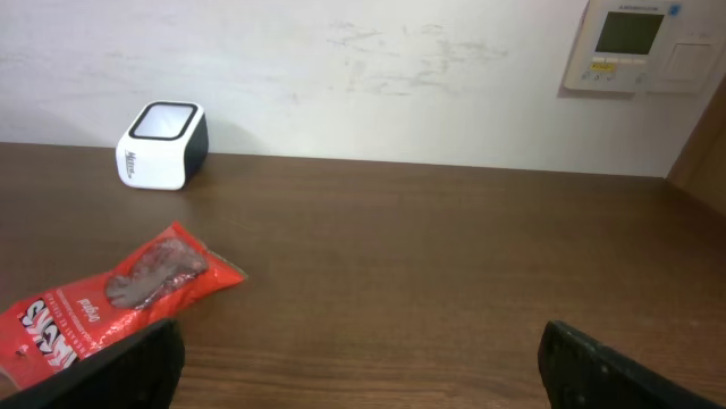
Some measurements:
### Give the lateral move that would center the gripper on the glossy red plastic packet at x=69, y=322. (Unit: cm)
That's 20.2 centimeters left.

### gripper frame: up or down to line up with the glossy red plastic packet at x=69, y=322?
It's down.

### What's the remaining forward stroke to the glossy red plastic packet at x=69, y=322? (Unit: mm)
Roughly 122 millimeters ahead of the tips.

